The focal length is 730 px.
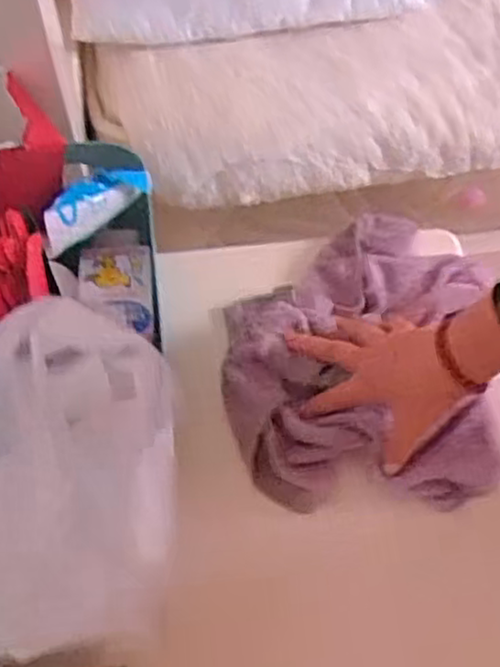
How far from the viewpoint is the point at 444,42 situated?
0.79 m

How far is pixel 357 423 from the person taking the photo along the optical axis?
55.7cm

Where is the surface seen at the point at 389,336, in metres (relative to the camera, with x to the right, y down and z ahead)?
(0.110, 0.003, 0.570)

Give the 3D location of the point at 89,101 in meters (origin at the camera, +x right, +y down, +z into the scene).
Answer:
(-0.151, -0.219, 0.706)

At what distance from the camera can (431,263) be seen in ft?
2.22

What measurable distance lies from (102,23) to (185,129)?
132 mm

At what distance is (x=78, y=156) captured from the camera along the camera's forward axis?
0.61 metres

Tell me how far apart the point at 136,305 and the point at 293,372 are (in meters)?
0.14

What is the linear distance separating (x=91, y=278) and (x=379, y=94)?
0.36 m

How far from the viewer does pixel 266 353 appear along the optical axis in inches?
23.35

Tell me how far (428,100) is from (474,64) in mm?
89

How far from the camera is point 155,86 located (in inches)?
28.41

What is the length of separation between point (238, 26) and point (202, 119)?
12.8cm

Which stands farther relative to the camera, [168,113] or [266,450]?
[168,113]

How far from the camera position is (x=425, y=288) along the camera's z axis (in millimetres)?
667

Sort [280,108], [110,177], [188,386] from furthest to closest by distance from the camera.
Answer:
[280,108]
[188,386]
[110,177]

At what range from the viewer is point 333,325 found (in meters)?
0.61

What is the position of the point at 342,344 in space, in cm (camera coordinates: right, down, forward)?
(7.4, 0.9, 57.3)

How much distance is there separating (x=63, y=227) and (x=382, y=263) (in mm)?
285

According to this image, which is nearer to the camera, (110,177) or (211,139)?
(110,177)

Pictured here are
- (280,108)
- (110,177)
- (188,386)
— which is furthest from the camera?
(280,108)

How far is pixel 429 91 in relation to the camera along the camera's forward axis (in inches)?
29.56

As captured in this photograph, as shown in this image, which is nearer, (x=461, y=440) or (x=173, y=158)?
(x=461, y=440)
